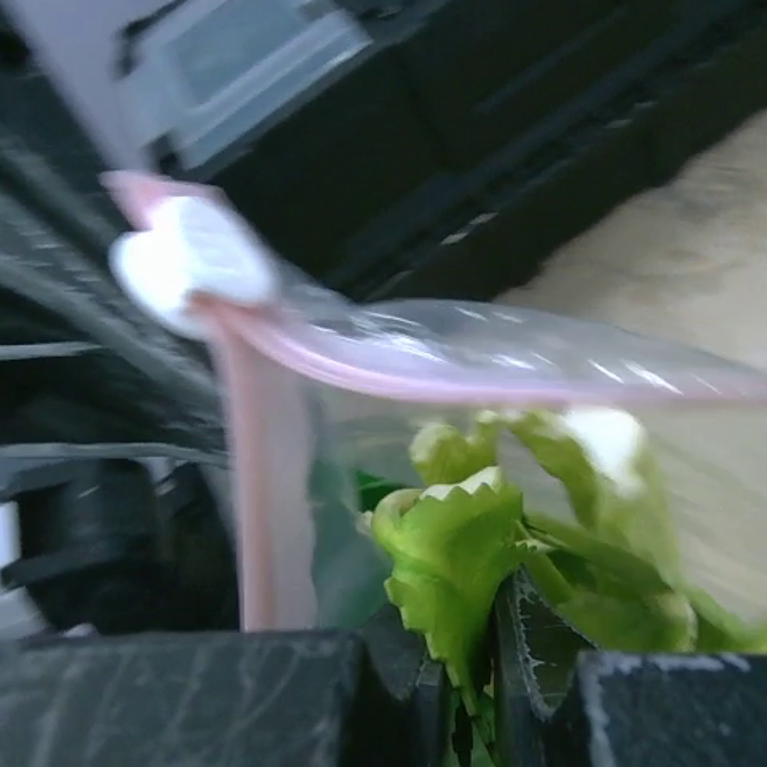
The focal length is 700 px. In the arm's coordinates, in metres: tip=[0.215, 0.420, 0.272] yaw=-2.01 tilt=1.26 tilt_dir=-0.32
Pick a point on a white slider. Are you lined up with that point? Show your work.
White slider: pixel (197, 254)
Spot straight below the gripper: (646, 684)
Offset right in the image: about -0.001 m
Offset up in the image: about 0.015 m
Image right, in the arm's axes = (cos(yaw), sin(yaw)) = (cos(-2.01), sin(-2.01)) = (-0.425, -0.905)
Image up, in the arm's axes = (-sin(yaw), cos(yaw)) = (0.905, -0.425)
Move = offset right * image right + offset up * image up = -0.001 * (-0.425, -0.905) + 0.015 * (0.905, -0.425) = (0.014, -0.005) m
New position = tip + move = (0.215, 0.420) + (0.014, -0.005) = (0.229, 0.415) m
Length of the move = sqrt(0.014^2 + (-0.005)^2) = 0.015 m
Lined up (within 0.02 m)? 0.015 < 0.02, so yes
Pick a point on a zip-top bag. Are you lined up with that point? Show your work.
Zip-top bag: pixel (734, 512)
Spot straight below the gripper: (646, 684)
Offset right in the image: about 0.058 m
Offset up in the image: about 0.081 m
Image right, in the arm's axes = (cos(yaw), sin(yaw)) = (cos(-2.01), sin(-2.01)) = (-0.425, -0.905)
Image up, in the arm's axes = (-sin(yaw), cos(yaw)) = (0.905, -0.425)
Move = offset right * image right + offset up * image up = 0.058 * (-0.425, -0.905) + 0.081 * (0.905, -0.425) = (0.049, -0.087) m
New position = tip + move = (0.215, 0.420) + (0.049, -0.087) = (0.264, 0.333) m
Length of the move = sqrt(0.049^2 + (-0.087)^2) = 0.100 m
Lined up (within 0.02 m)? 0.100 >= 0.02, so no
